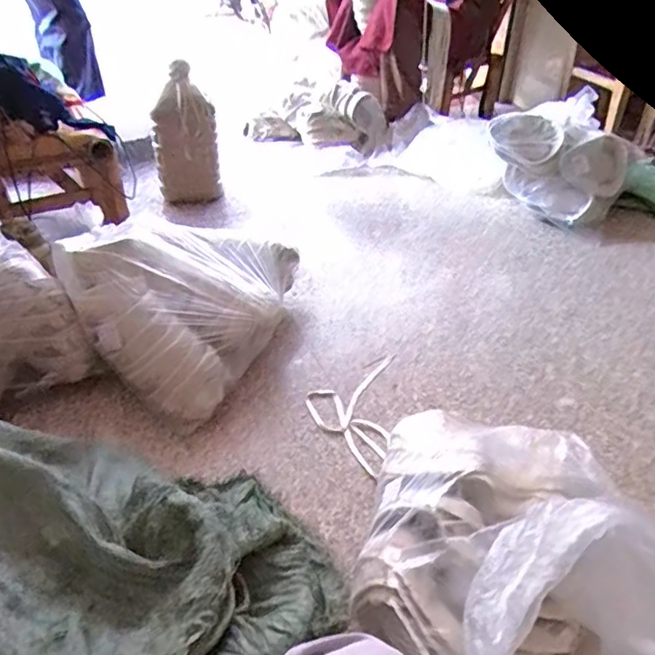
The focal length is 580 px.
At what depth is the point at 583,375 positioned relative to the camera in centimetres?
123.4

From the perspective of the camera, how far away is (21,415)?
1.100 meters

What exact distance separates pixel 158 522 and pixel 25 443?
28.9 cm

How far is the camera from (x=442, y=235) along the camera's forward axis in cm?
171.2

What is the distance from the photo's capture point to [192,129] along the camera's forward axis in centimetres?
173.2

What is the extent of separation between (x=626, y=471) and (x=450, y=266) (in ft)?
2.347

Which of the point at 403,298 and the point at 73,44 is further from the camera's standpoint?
the point at 73,44

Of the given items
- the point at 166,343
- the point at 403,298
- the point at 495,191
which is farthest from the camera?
the point at 495,191

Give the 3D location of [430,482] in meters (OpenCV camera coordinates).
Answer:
(0.142, 0.214, 0.799)

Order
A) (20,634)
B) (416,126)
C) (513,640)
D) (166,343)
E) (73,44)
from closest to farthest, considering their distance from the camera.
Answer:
(513,640) < (20,634) < (166,343) < (416,126) < (73,44)

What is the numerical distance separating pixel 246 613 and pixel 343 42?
209.3 centimetres

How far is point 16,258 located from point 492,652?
1.015 metres

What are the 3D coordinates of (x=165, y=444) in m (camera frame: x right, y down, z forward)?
(-0.299, 0.216, 1.073)

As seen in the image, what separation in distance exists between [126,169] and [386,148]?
916mm

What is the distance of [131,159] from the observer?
1849mm

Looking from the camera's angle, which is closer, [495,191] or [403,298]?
[403,298]

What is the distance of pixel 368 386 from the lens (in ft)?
3.960

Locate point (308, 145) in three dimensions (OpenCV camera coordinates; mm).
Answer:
(-71, -673, 2144)

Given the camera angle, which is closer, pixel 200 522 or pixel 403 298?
pixel 200 522

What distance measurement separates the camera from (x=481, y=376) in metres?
1.232

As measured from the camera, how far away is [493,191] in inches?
74.93

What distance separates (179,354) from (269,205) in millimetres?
941

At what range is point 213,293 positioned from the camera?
3.820 ft
